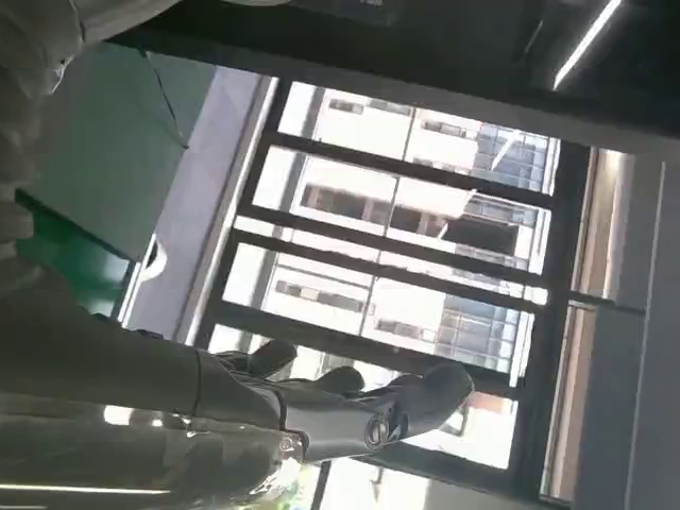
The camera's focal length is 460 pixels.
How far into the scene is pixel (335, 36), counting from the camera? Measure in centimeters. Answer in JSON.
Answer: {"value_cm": 40.1}
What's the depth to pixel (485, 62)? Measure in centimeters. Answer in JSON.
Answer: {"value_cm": 38.7}
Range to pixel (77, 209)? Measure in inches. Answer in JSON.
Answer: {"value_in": 22.0}
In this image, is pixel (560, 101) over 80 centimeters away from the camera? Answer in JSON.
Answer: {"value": false}
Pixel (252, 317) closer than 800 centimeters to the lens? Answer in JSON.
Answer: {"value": true}
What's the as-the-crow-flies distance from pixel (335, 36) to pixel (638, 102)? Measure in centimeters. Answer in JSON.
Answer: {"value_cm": 26.0}
